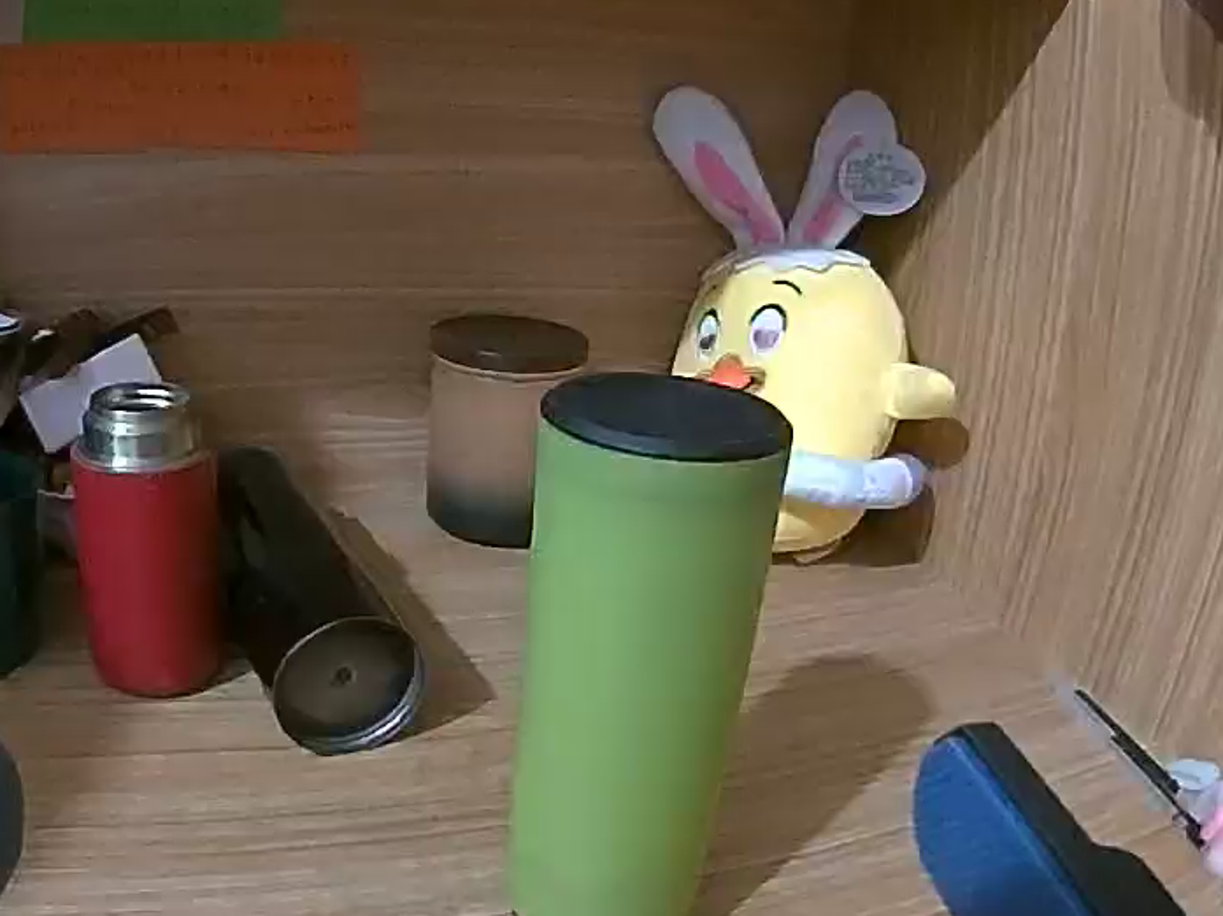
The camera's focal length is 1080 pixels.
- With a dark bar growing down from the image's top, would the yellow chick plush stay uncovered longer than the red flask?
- No.
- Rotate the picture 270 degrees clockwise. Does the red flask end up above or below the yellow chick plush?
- Below.
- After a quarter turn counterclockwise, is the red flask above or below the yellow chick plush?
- Below.
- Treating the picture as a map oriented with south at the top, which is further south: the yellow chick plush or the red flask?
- The yellow chick plush.
